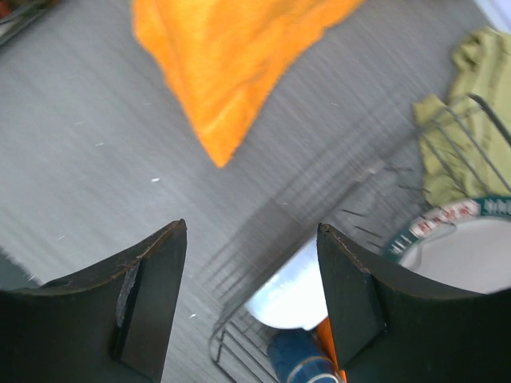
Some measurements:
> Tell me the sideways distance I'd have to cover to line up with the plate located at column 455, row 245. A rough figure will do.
Right 24 cm
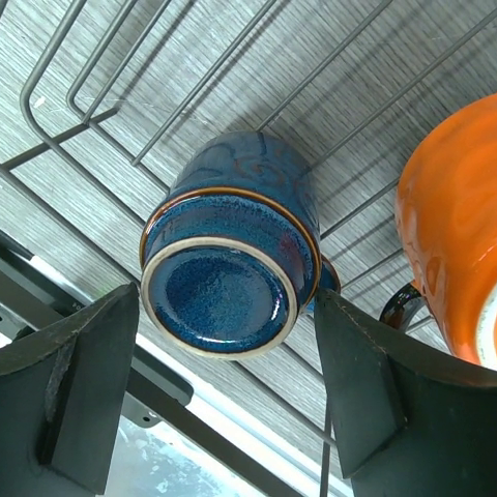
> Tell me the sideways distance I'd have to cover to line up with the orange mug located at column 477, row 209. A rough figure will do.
Right 7 cm
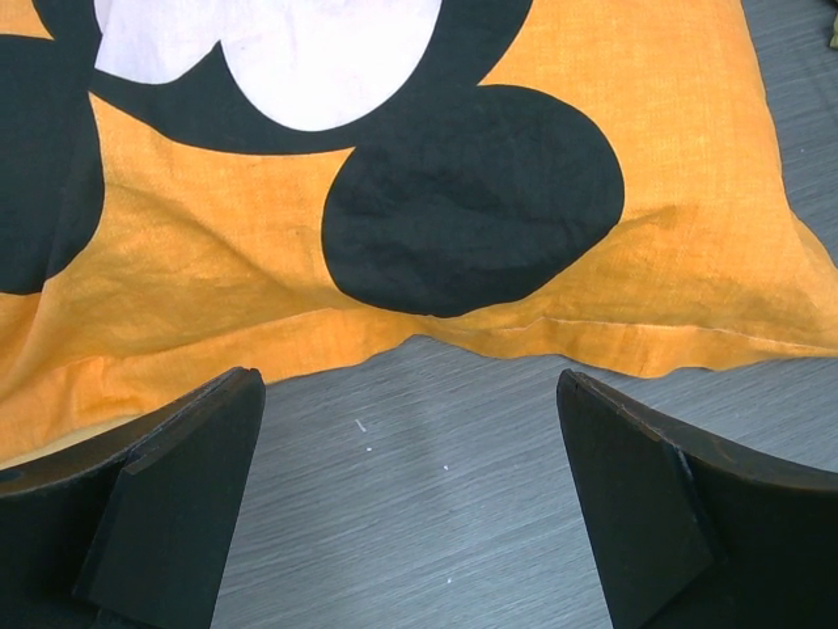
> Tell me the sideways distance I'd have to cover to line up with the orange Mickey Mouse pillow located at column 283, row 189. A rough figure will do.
Left 7 cm
